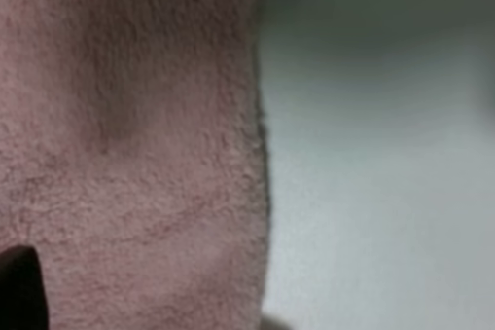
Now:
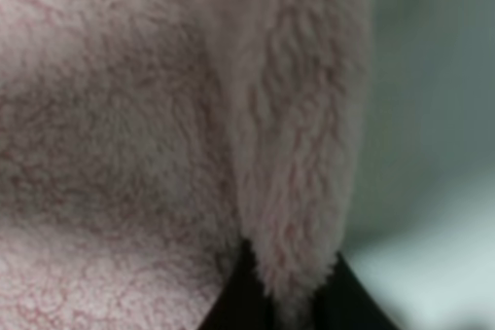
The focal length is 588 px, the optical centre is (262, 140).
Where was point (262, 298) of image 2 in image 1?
on the gripper
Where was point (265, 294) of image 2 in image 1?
on the gripper
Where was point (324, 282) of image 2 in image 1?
on the gripper
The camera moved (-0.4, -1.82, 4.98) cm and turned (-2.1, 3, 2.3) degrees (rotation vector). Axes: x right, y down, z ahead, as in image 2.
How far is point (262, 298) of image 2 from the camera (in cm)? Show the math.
Match in image 1: it moves with the camera, so can't triangulate
Estimated depth ≈ 9.8 cm
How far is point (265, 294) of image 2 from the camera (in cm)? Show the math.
Match in image 1: it moves with the camera, so can't triangulate
Estimated depth ≈ 9.9 cm
